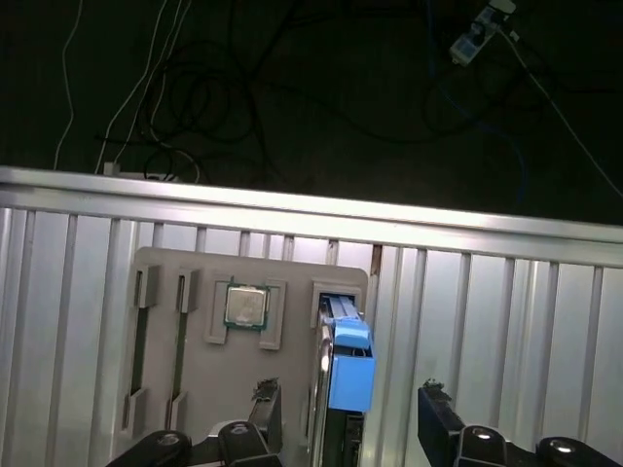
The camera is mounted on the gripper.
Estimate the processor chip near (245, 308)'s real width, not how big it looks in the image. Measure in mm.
Roughly 34 millimetres
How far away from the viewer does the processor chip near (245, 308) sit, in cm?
Roughly 32.5 centimetres
